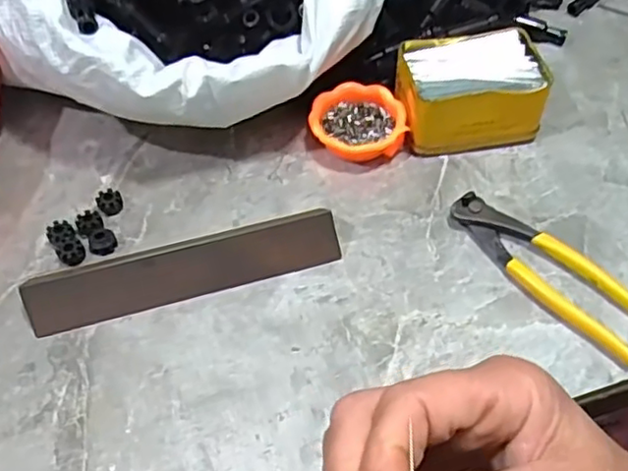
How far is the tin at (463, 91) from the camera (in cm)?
54.3
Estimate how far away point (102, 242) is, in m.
0.47
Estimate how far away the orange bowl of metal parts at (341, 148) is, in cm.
53.5
